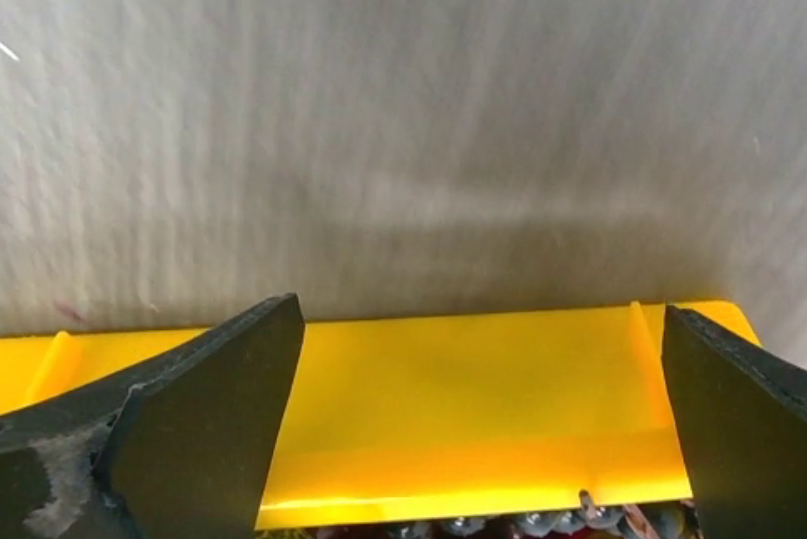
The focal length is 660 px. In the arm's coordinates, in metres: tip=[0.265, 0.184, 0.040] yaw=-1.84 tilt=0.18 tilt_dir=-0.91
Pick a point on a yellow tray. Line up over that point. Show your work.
Yellow tray: pixel (466, 413)
Going straight down, the gripper lands at: (467, 234)
Gap right in the image ≈ -0.003 m
Gap up in the image ≈ -0.029 m
Image right, in the arm's axes = (cos(yaw), sin(yaw)) = (cos(-1.84), sin(-1.84)) = (-0.266, -0.964)
Image up, in the arm's axes = (-sin(yaw), cos(yaw)) = (0.964, -0.266)
Move = gap right × image right + gap up × image up = -0.003 × (-0.266, -0.964) + (-0.029) × (0.964, -0.266) = (-0.027, 0.011) m
New position = tip + move = (0.265, 0.184) + (-0.027, 0.011) = (0.238, 0.195) m
Length of the move = √((-0.027)² + 0.011²) = 0.029 m
Lined up before moving (within 0.02 m)? 0.029 ≥ 0.02, so no
